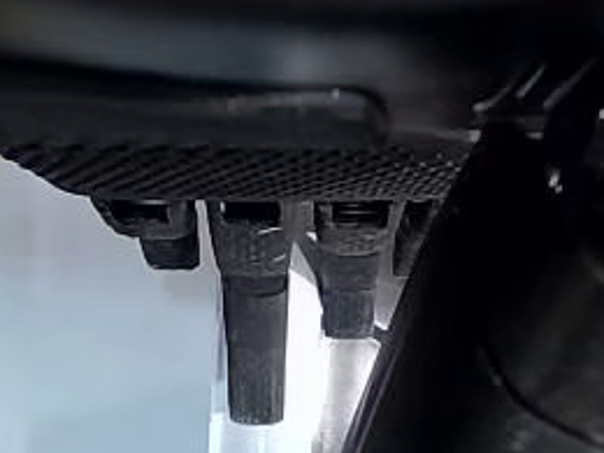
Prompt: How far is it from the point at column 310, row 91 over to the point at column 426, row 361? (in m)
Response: 0.028

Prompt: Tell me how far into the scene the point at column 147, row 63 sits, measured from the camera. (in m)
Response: 0.064

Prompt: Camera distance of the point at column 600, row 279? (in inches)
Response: 2.3

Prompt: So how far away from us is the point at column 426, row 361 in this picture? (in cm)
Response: 6.7

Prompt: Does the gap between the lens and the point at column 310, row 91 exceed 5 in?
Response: No

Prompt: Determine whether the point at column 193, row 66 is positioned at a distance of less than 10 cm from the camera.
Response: Yes

